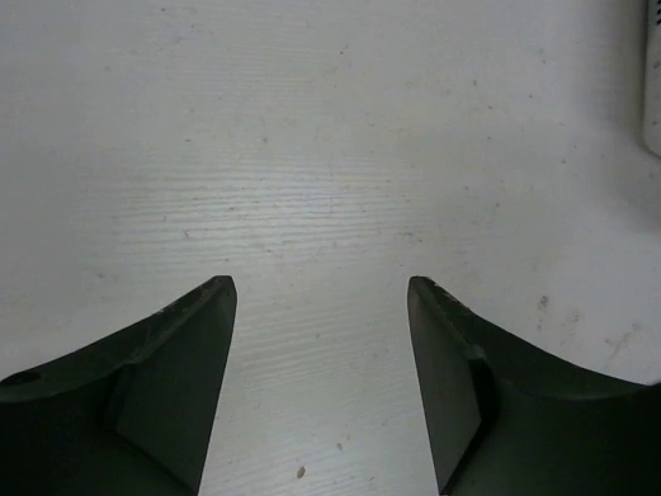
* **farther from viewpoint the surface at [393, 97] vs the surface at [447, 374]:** the surface at [393, 97]
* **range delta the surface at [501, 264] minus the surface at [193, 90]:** 7 centimetres
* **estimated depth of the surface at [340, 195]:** 29 centimetres
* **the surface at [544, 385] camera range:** 7 centimetres
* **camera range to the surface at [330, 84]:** 29 centimetres
